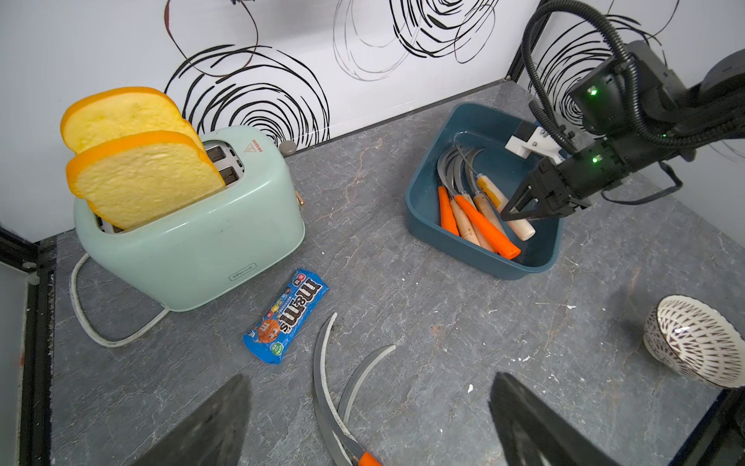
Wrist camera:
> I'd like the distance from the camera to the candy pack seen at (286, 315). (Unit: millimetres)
Approx. 377 millimetres.
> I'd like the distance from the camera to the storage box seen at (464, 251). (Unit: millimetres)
Approx. 413 millimetres.
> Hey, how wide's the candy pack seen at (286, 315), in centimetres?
Approx. 5.2 centimetres.
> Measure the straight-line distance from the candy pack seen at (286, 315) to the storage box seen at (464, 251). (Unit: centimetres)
Approx. 28.5 centimetres.
